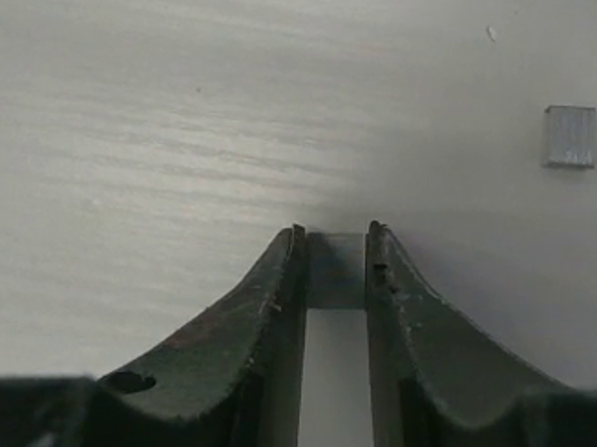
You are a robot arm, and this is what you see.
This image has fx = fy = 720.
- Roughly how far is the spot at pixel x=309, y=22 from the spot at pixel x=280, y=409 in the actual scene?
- 3.7 inches
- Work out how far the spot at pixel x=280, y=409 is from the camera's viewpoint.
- 3.4 inches
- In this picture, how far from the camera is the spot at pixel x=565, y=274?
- 5.8 inches
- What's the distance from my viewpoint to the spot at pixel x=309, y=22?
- 6.0 inches
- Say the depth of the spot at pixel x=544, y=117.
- 5.8 inches
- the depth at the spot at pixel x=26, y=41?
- 6.3 inches
